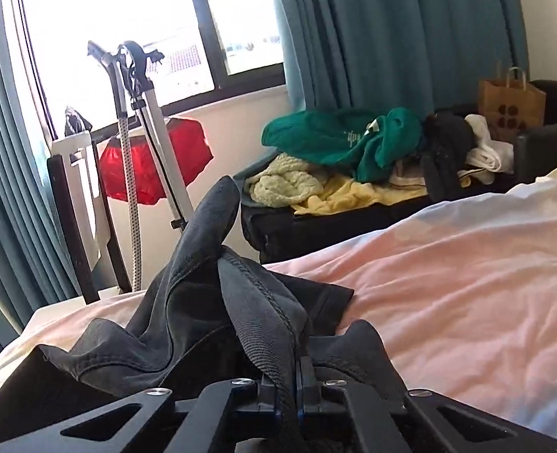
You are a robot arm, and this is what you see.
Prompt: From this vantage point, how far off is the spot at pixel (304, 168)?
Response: Roughly 141.4 centimetres

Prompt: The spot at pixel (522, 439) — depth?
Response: Roughly 5.9 centimetres

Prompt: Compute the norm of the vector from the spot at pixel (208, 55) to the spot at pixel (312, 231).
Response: Roughly 100.0 centimetres

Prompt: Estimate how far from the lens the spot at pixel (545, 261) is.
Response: Roughly 41.6 centimetres

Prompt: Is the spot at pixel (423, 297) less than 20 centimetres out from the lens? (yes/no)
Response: No

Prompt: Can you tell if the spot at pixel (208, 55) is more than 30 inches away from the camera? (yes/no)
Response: Yes

